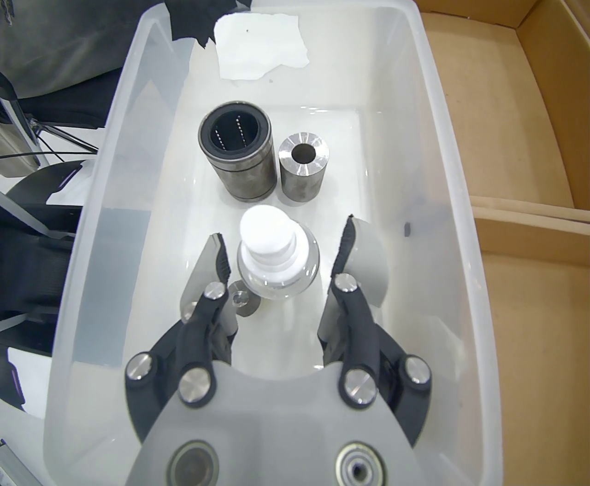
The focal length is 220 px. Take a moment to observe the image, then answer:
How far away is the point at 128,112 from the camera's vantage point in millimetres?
134

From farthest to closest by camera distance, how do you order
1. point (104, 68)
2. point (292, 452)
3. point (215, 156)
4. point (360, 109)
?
point (104, 68) → point (360, 109) → point (215, 156) → point (292, 452)

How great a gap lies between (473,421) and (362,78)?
257 mm

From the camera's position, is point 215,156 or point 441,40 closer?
point 215,156

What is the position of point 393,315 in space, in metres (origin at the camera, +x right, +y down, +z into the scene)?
(0.086, 0.062, 0.174)

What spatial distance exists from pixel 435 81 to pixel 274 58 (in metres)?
0.134

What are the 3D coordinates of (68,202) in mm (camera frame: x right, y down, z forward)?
(-483, -78, 472)

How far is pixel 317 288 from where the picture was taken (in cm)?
19.4

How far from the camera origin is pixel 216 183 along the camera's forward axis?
8.68 inches

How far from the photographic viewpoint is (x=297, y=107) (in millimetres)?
235

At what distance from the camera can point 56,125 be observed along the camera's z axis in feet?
1.454

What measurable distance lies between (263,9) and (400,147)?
0.467 ft

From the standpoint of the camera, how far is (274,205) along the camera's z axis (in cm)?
21.4

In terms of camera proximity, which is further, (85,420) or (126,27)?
(126,27)

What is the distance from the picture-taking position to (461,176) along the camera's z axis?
0.105 meters

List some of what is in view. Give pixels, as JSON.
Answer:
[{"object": "clear white-capped bulb", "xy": [277, 276]}]

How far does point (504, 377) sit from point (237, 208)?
0.903 feet

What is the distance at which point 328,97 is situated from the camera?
223 millimetres
